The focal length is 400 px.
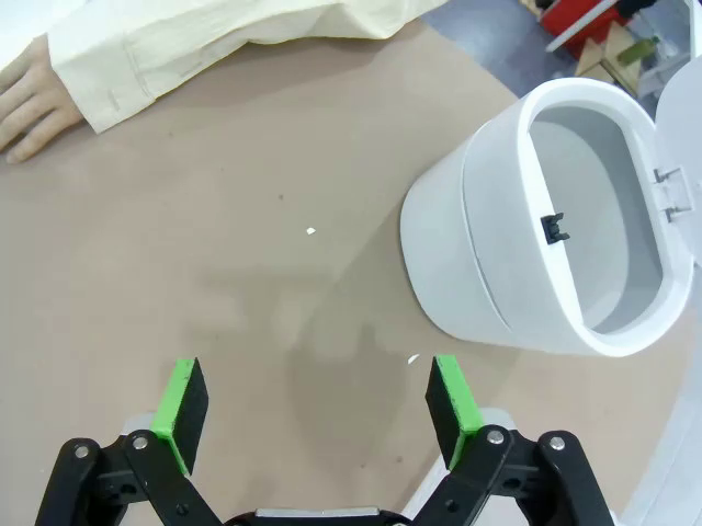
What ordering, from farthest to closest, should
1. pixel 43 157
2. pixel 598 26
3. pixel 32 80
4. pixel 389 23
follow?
pixel 598 26 → pixel 389 23 → pixel 43 157 → pixel 32 80

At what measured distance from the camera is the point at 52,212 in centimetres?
21.2

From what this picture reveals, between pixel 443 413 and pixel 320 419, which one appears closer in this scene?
pixel 443 413

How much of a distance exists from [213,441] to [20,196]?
216 mm

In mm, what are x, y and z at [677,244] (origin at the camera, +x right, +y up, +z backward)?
(185, 15, -172)

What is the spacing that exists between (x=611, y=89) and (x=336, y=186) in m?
0.18

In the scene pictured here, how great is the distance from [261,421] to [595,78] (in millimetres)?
1657

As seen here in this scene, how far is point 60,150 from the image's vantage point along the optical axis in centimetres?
21.6

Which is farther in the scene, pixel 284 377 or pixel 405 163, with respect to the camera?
pixel 405 163

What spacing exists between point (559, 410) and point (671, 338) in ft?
0.64

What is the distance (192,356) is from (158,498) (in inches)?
6.63

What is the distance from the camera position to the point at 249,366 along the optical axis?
237 millimetres

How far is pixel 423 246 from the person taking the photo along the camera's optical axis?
9.27 inches

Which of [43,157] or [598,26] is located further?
[598,26]

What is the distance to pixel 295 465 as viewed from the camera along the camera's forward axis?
0.24m

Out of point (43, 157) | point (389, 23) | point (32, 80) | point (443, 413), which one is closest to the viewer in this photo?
point (443, 413)

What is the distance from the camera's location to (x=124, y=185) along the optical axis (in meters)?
0.23

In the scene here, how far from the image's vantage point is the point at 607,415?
0.30 m

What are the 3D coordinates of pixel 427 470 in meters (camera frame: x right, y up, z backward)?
(0.054, -0.142, -0.258)

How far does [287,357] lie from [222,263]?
0.07m

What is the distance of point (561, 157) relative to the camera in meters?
0.23

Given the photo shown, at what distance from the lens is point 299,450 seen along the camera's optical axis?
0.783ft

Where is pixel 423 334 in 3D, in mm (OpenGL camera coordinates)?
(49, -43, -266)
